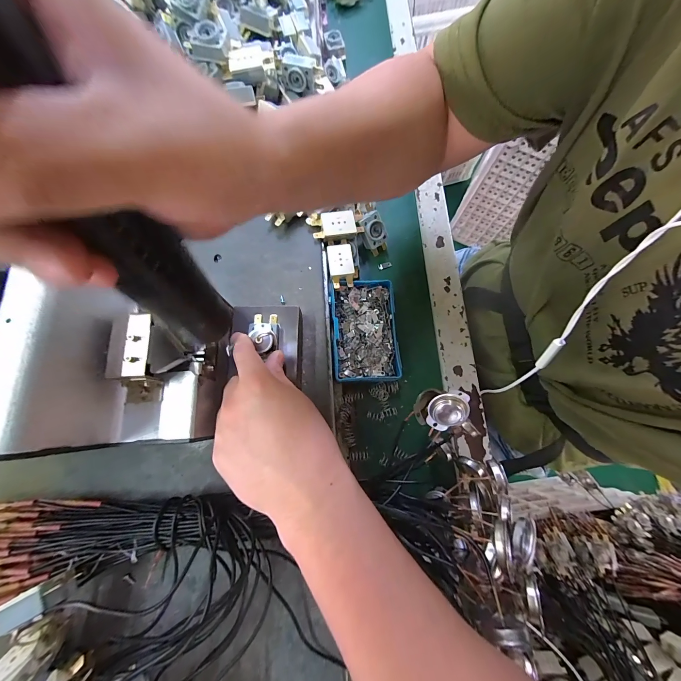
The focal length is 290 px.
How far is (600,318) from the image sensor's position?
0.687 feet

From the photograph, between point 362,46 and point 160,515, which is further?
point 362,46

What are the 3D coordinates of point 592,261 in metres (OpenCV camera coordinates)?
(0.193, -0.060, 0.222)

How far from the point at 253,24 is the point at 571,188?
42.8 cm

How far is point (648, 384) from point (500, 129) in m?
0.21

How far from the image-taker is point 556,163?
0.24 metres

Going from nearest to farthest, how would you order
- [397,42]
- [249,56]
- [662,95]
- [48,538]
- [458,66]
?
[662,95] → [458,66] → [48,538] → [249,56] → [397,42]

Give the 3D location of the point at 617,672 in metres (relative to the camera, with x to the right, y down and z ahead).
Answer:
(0.401, 0.480, 0.421)

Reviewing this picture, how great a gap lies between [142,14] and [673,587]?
1060mm

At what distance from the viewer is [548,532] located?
531mm

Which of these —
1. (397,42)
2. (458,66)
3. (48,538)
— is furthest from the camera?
(397,42)

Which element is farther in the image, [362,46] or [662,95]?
[362,46]

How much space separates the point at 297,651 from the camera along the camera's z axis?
241 mm

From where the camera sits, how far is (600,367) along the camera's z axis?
21.0 cm

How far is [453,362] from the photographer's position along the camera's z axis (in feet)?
1.09

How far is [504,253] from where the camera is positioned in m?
0.38

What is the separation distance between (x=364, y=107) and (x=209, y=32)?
26.9 cm

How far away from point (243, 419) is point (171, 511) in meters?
0.13

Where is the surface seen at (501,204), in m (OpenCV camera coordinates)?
(0.515, -0.433, 0.929)

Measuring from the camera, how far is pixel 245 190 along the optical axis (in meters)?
0.12

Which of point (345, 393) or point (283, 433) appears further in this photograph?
point (345, 393)

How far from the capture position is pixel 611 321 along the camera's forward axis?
0.660 feet

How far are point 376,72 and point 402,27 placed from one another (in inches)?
15.89
